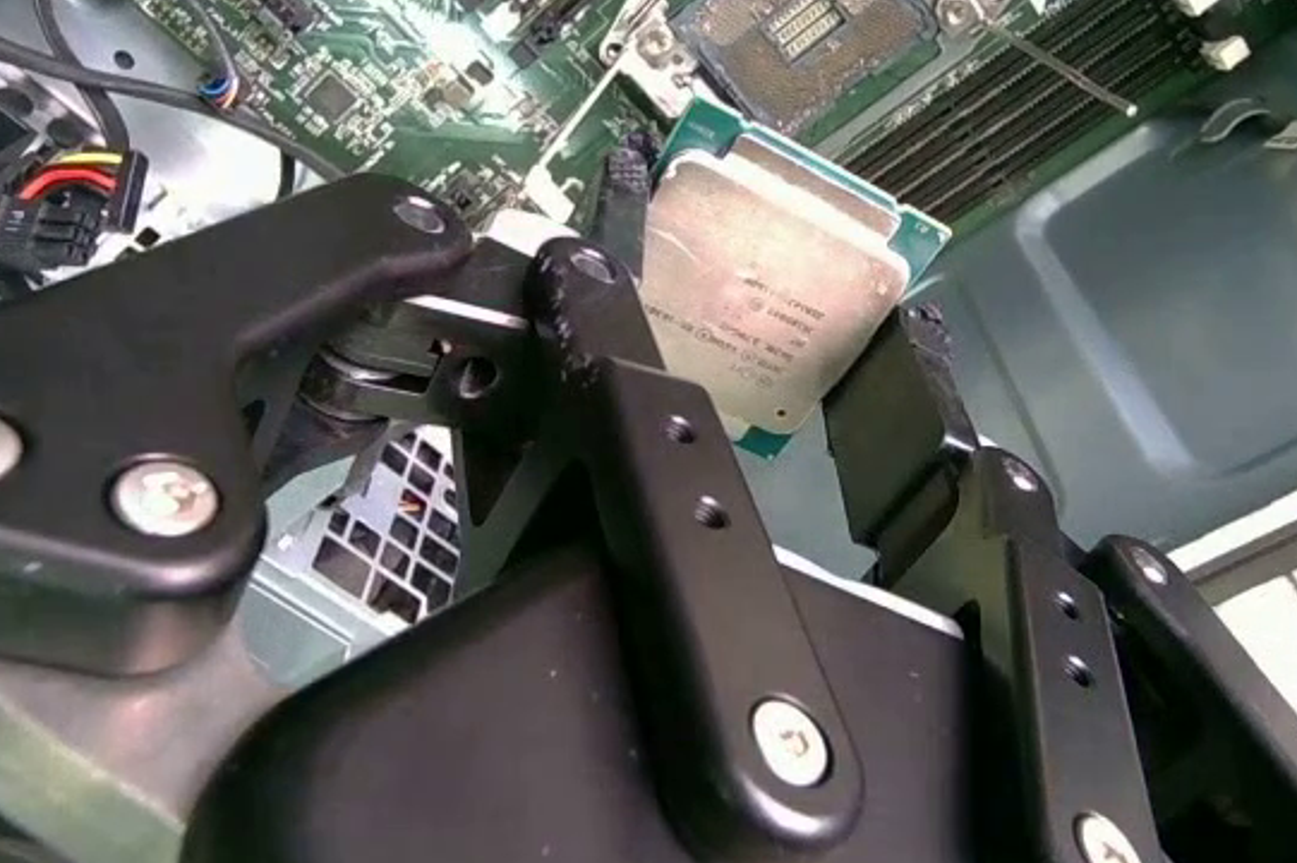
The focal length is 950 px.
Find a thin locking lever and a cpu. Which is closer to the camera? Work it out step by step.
Thin locking lever: pixel (1056, 63), depth ≈ 27.6 cm
Cpu: pixel (768, 305), depth ≈ 14.9 cm
Depths: 14.9 < 27.6
Closer: cpu
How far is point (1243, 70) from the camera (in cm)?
27.5
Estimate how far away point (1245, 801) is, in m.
0.090
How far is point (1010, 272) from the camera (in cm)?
28.8
